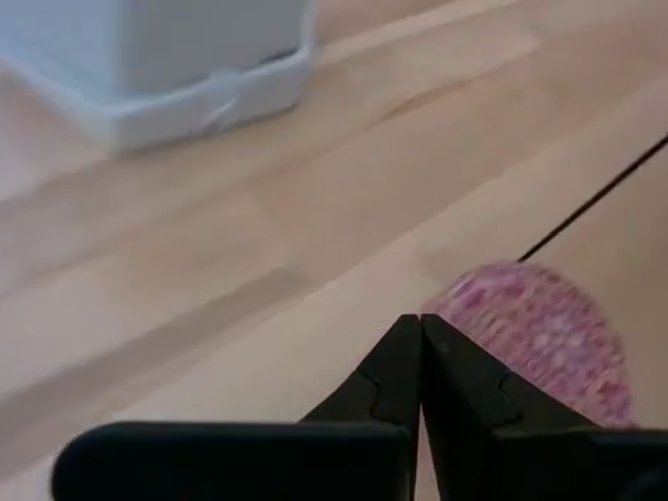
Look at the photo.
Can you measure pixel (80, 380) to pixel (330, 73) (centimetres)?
15.2
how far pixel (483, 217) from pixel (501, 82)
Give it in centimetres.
8.2
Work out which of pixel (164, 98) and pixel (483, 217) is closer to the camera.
pixel (164, 98)
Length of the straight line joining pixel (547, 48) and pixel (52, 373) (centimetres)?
26.7
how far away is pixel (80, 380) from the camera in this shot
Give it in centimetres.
13.5
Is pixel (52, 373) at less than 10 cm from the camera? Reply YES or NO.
NO
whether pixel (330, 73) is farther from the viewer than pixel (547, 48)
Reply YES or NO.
NO
